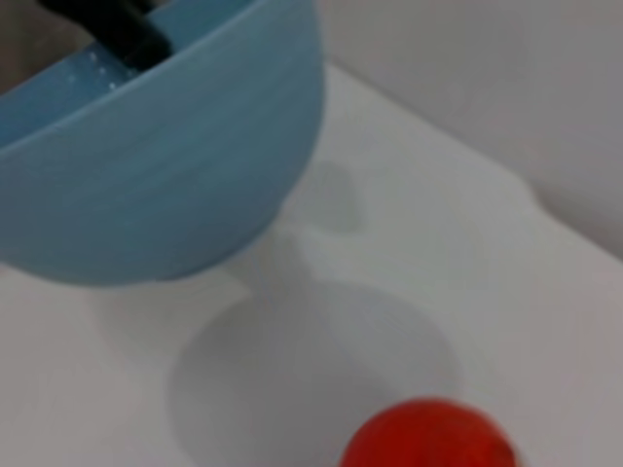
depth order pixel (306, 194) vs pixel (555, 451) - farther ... Pixel (306, 194)
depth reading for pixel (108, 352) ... 34.0 cm
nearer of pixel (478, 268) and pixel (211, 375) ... Pixel (211, 375)
